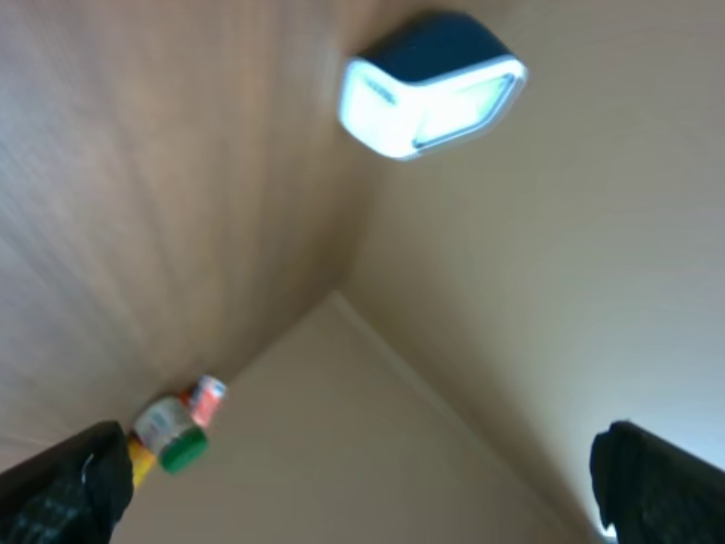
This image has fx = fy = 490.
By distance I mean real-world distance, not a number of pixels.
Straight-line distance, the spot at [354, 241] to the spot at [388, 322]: 8.2 inches.
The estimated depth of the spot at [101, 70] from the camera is 8.2 inches.
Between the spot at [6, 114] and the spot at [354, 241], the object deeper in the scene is the spot at [354, 241].
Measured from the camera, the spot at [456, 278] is 28.1 inches away.
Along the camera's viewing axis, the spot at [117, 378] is 19.0 inches out.
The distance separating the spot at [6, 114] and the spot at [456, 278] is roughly 23.4 inches.
